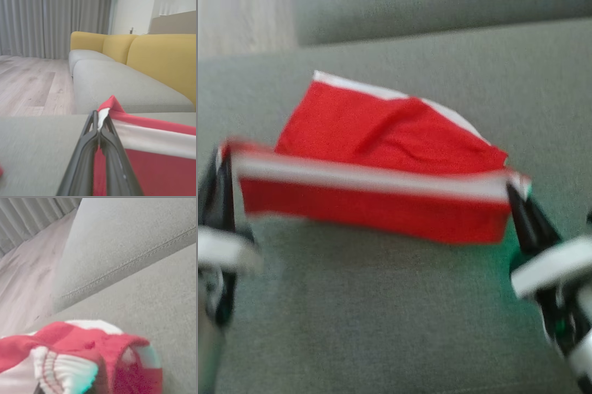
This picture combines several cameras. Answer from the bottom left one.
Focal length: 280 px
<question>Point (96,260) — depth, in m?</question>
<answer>0.585m</answer>
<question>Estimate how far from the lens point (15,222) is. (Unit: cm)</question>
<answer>378.0cm</answer>
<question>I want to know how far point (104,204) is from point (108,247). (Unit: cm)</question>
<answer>30.8cm</answer>
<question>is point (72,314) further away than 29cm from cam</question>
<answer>yes</answer>
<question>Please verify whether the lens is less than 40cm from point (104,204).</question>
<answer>no</answer>
